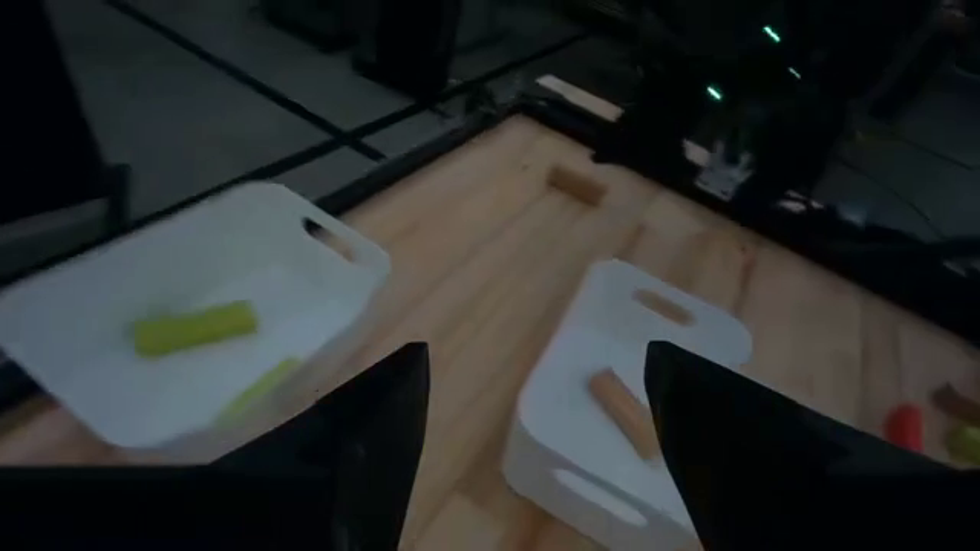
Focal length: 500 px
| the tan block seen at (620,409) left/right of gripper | right |
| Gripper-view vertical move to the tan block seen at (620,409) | down |
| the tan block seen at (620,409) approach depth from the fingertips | 25.3 cm |
